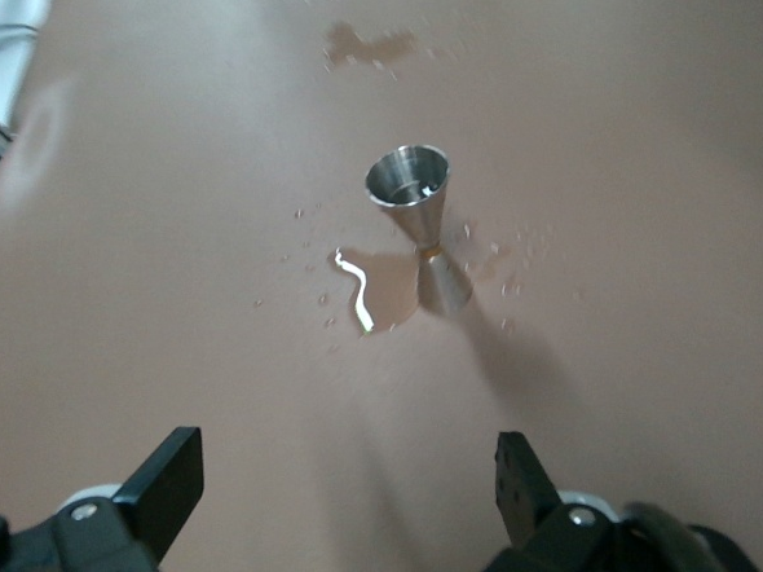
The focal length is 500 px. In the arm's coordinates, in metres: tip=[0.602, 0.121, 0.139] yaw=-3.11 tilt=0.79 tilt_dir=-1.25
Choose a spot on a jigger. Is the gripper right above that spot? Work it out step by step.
Jigger: pixel (408, 180)
Going straight down, the gripper lands at: (439, 535)
Error right in the picture ≈ 0.016 m (as if seen from straight overhead; perspective puts the point's pixel left of the landing spot)
Error up in the picture ≈ 0.174 m
Picture right, in the arm's axes = (cos(yaw), sin(yaw)) = (cos(-3.11), sin(-3.11)) = (-1.000, -0.032)
Picture up, in the arm's axes = (-sin(yaw), cos(yaw)) = (0.032, -1.000)
Move = error right * picture right + error up * picture up = 0.016 * (-1.000, -0.032) + 0.174 * (0.032, -1.000) = (-0.010, -0.175) m
Goal = tip + move = (0.602, 0.121) + (-0.010, -0.175) = (0.592, -0.054) m
Length of the move = sqrt((-0.010)^2 + (-0.175)^2) = 0.175 m
Lined up (within 0.02 m)? 0.175 >= 0.02, so no
